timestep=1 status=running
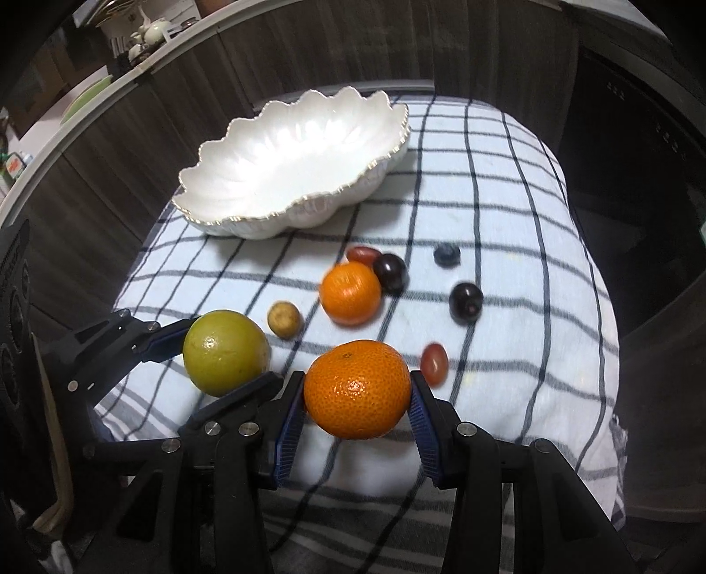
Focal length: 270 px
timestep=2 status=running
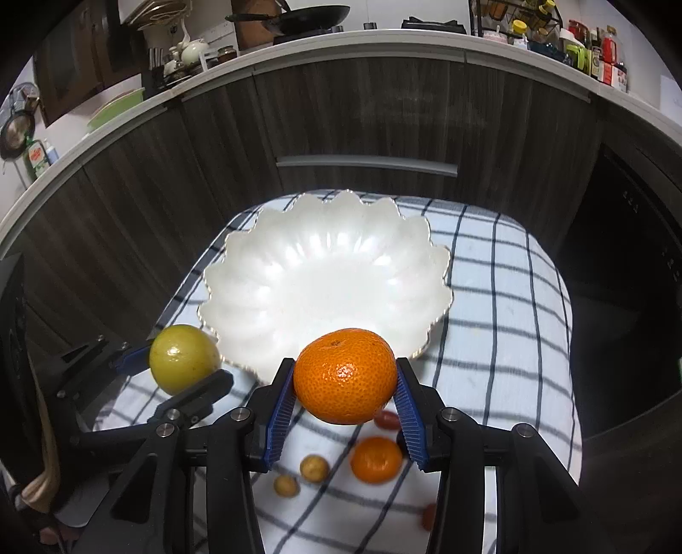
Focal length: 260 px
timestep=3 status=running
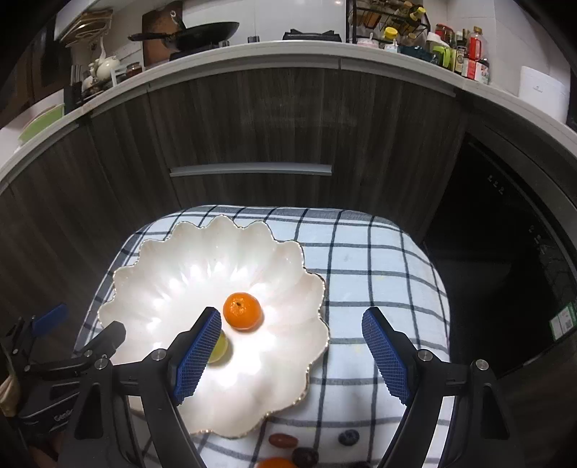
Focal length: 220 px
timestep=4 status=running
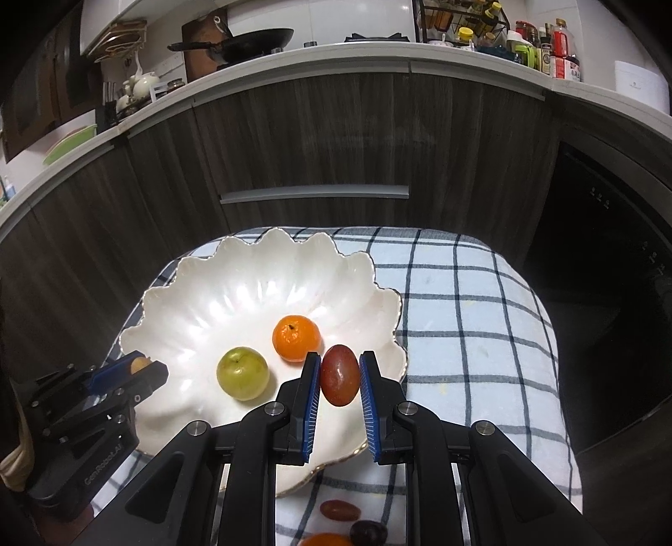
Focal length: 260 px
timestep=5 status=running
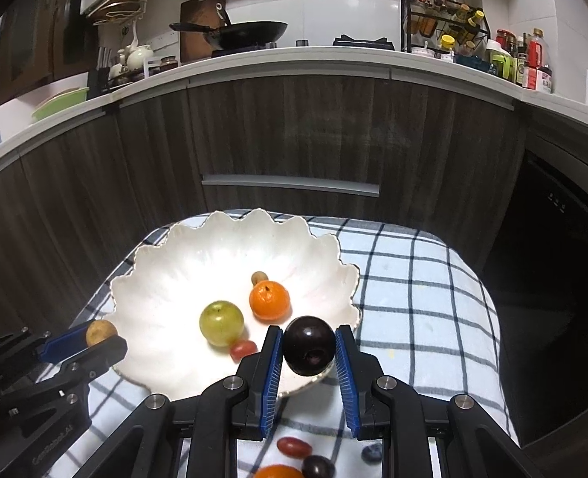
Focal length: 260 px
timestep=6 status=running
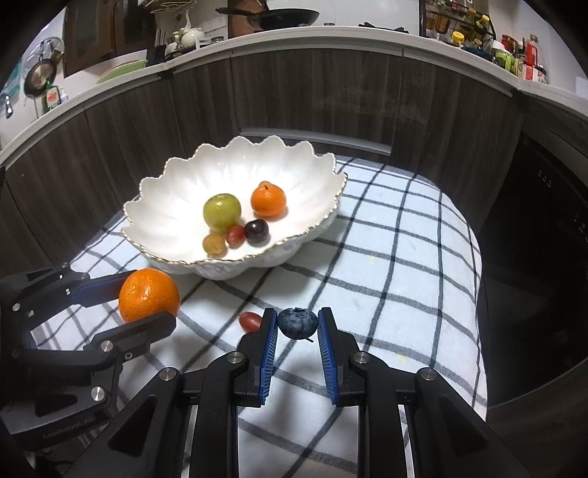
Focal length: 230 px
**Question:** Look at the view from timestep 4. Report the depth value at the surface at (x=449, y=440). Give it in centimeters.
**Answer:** 6.3

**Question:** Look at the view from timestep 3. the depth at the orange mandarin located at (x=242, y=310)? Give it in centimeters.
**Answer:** 24.0

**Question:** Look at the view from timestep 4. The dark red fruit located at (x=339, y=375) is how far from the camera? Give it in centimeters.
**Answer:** 10.8

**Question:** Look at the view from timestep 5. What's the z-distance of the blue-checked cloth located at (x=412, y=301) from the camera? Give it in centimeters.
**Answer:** 30.1

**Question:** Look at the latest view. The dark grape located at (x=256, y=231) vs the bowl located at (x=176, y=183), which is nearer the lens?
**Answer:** dark grape

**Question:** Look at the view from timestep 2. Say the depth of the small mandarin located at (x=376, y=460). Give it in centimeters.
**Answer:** 17.8

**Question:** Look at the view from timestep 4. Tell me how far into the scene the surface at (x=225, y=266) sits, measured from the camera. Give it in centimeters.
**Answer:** 29.9

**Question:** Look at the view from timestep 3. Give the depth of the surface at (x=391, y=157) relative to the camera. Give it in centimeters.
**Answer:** 59.5

